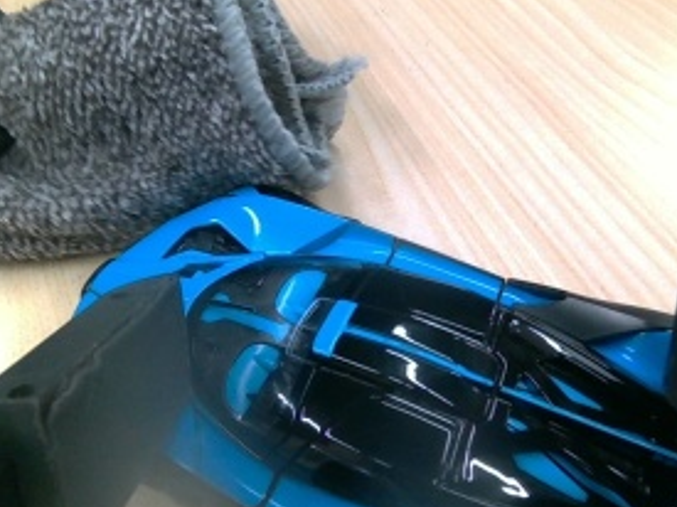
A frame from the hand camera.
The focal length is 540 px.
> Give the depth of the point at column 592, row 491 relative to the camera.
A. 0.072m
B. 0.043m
A.
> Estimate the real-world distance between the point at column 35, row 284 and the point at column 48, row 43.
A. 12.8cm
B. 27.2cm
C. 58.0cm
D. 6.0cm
D.
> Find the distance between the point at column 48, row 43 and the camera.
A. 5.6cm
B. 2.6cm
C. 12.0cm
C.
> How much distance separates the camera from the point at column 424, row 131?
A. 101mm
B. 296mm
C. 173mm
C.
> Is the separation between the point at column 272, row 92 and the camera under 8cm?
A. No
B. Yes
A.
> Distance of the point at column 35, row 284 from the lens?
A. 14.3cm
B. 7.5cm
A.
